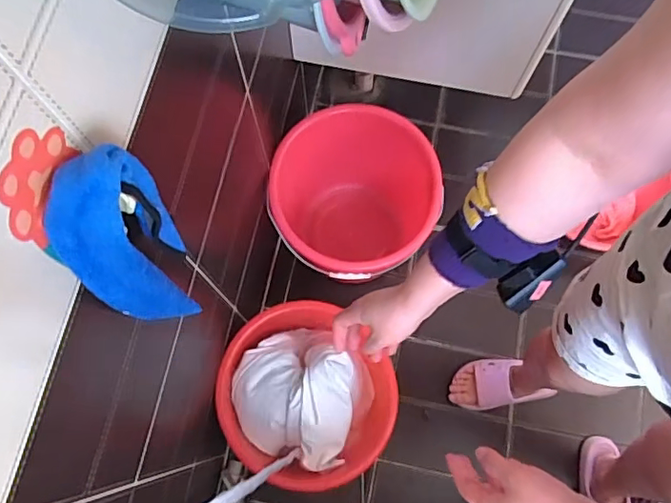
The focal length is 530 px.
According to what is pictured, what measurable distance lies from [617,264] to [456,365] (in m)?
0.779

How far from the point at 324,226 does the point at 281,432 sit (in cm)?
54.2

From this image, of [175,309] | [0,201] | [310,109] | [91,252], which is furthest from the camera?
[310,109]

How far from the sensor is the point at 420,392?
4.245ft

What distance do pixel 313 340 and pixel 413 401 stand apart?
1.109 feet

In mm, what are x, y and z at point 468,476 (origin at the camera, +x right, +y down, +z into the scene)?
(132, 224, 520)

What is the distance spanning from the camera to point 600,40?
58.29 inches

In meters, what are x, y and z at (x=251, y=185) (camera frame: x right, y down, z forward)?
(-0.181, -0.141, 1.153)

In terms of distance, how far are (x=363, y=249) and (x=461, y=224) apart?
2.963 ft

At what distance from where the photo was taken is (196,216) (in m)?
1.090

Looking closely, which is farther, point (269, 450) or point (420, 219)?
point (420, 219)

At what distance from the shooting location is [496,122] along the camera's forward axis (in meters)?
1.483

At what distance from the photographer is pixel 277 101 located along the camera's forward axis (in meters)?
1.206

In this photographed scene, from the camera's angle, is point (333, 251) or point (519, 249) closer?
point (519, 249)

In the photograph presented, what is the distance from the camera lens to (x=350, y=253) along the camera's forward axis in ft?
4.546

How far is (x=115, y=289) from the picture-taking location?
454 millimetres

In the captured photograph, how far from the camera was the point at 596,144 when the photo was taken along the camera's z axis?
369mm

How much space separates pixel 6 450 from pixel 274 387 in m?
0.618

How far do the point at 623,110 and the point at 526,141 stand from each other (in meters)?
0.092

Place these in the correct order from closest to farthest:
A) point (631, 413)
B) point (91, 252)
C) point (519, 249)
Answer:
1. point (91, 252)
2. point (519, 249)
3. point (631, 413)

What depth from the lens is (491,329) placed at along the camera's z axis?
1355mm

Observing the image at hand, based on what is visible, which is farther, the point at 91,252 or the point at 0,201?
the point at 91,252

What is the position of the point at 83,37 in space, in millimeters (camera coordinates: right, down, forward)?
(-263, -222, 564)
